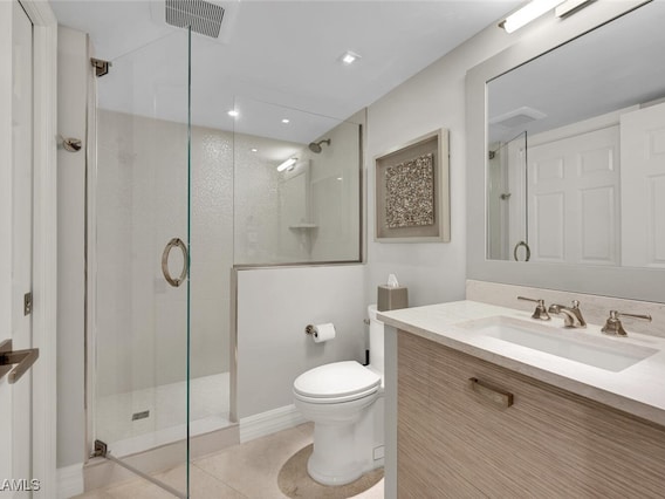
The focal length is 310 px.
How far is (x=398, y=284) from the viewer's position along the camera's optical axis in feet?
6.67

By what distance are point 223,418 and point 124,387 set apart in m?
0.62

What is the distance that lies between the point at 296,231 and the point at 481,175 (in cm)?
124

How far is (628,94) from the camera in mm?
1033

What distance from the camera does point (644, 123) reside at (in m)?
0.99

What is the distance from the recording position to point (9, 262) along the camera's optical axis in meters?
0.64

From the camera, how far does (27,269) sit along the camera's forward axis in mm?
1360

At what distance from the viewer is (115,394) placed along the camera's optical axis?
5.17 feet

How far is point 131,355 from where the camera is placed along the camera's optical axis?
1.58m

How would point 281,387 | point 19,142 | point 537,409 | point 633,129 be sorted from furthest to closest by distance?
1. point 281,387
2. point 19,142
3. point 633,129
4. point 537,409

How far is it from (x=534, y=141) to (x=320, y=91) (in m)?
1.46

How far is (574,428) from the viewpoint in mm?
666

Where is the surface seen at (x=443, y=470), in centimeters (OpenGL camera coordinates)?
(34, -68, -94)

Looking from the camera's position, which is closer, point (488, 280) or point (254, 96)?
point (488, 280)

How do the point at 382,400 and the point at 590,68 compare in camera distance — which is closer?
the point at 590,68

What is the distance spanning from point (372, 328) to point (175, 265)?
3.94ft

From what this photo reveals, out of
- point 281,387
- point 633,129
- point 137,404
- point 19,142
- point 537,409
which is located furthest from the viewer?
point 281,387

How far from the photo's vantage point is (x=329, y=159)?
2344mm

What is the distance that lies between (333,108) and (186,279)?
1.71 metres

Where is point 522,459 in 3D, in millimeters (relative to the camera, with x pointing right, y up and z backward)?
(467, -516, -749)

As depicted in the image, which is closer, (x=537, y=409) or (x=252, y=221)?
(x=537, y=409)

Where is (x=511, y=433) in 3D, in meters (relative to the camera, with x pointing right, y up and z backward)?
(0.45, -0.47, -0.78)

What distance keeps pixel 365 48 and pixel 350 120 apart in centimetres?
78
